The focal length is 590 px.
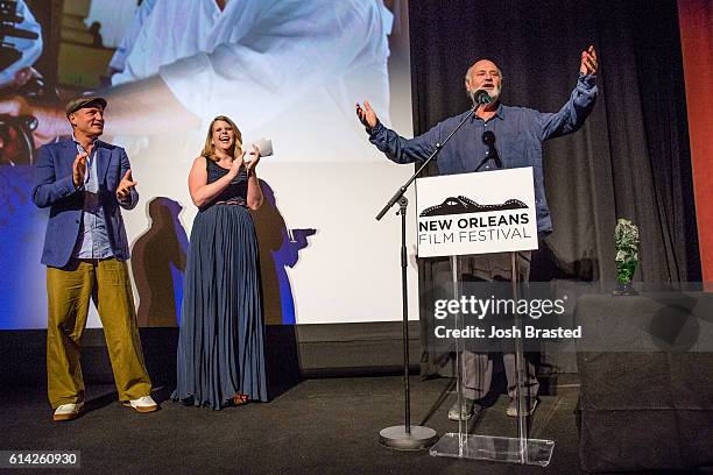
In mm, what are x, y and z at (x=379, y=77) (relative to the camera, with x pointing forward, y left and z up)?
(4188, -162, 1142)

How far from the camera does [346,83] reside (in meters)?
4.17

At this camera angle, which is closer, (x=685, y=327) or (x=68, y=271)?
(x=685, y=327)

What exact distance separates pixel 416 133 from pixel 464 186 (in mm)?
1817

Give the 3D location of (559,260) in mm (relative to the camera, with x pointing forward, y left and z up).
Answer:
(4098, -1418, -158)

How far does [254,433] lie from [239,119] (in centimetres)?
226

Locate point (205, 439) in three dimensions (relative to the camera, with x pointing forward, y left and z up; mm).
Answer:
(2689, 691, -925)

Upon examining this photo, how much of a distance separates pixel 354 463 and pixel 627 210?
289 cm

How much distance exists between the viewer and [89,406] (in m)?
3.36

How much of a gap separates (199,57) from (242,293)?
1.84 metres

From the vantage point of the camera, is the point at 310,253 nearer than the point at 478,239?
No

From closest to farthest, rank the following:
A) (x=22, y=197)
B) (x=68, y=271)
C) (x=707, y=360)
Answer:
(x=707, y=360) → (x=68, y=271) → (x=22, y=197)

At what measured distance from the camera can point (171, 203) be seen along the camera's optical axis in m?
4.10

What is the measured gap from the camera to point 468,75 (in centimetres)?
307

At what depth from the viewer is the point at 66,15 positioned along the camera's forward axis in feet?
13.6

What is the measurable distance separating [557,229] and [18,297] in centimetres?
376

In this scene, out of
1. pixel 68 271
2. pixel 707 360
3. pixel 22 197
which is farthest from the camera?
pixel 22 197

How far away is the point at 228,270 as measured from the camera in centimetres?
334

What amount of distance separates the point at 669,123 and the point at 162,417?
154 inches

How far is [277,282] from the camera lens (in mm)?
4117

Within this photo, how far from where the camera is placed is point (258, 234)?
4.12 m

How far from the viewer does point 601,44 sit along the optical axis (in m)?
4.23

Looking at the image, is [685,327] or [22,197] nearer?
[685,327]
